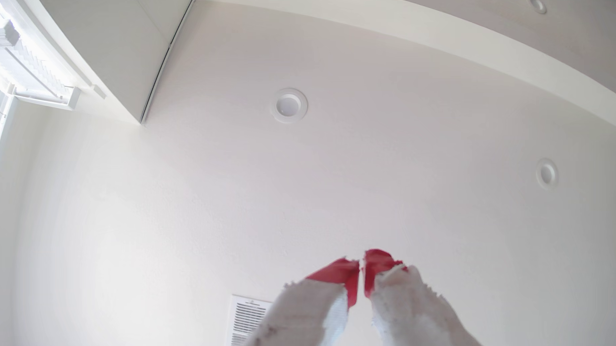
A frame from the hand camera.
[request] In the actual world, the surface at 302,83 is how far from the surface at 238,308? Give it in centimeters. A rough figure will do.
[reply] Best guess: 51 centimeters.
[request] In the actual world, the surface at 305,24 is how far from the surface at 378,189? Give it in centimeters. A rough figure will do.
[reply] Best guess: 43 centimeters.
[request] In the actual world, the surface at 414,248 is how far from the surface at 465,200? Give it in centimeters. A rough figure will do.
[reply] Best guess: 16 centimeters.
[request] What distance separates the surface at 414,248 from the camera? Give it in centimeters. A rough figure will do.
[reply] Close to 84 centimeters.
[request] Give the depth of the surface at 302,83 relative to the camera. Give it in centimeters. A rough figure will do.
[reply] Roughly 90 centimeters from the viewpoint.
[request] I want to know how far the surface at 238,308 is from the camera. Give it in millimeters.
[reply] 794 millimeters from the camera.
